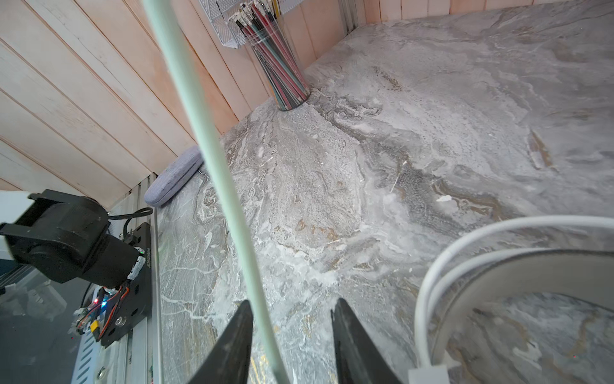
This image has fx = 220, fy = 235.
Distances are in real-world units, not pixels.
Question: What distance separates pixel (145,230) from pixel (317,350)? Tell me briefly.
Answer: I get 378 mm.

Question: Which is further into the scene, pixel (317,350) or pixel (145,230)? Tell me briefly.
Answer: Probably pixel (145,230).

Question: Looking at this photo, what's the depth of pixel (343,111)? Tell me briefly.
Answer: 384 mm, roughly.

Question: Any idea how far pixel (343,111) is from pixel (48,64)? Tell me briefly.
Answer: Close to 591 mm.

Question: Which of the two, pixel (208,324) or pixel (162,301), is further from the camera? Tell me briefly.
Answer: Pixel (162,301) is farther.

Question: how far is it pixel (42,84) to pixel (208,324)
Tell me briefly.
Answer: 573 mm or so.

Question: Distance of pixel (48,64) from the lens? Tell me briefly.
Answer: I'd say 430 mm.

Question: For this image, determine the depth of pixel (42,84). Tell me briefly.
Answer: Roughly 437 mm.

